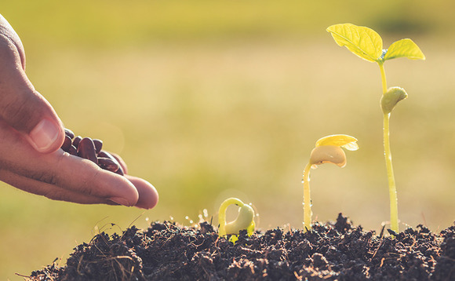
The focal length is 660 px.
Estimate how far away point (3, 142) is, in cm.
37.3
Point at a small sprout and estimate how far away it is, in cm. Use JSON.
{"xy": [390, 96], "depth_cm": 34.8}
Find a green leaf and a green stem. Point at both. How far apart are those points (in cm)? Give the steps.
Green leaf: pixel (358, 40), depth ~ 34.9 cm
Green stem: pixel (389, 160), depth ~ 35.8 cm
Difference in the image plane ~ 6.6 cm
Depth difference = 35.8 - 34.9 = 0.9 cm
Distance = sqrt(difference in the image plane**2 + depth difference**2) = sqrt(6.6**2 + 0.9**2) = 6.7 cm
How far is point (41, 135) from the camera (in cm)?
34.4
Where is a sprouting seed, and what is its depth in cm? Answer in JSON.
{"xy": [322, 157], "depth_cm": 34.9}
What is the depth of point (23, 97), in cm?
34.3
